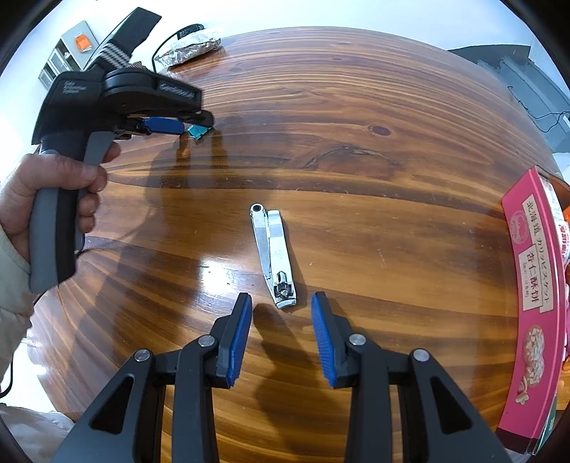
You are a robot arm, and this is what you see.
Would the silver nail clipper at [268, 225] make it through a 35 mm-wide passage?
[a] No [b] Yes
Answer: [b]
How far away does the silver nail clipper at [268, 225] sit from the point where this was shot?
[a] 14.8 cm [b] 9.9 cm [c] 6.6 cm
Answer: [a]
